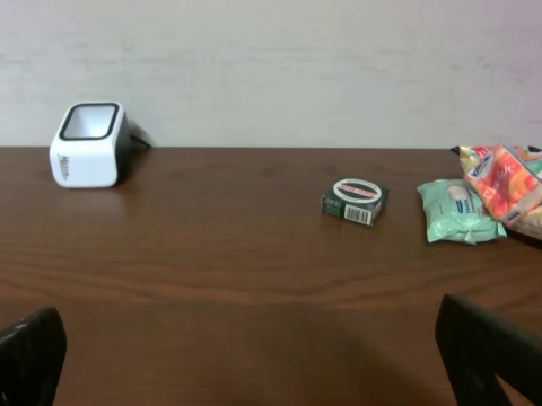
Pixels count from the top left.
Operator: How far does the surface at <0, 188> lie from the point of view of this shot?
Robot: Around 19 inches.
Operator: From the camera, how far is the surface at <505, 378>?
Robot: It's 3 inches away.
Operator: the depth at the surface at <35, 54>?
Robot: Roughly 21 inches from the viewpoint.
